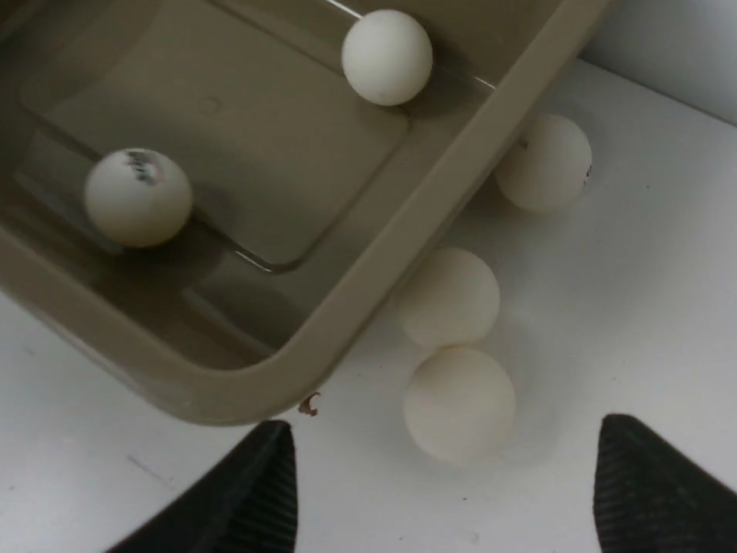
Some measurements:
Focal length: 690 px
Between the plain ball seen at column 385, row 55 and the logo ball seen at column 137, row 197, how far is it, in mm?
120 millimetres
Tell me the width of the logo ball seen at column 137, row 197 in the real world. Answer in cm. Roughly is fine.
4 centimetres
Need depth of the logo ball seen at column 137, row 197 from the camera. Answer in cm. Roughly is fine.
27 centimetres
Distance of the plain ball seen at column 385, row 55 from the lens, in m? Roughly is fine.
0.30 metres
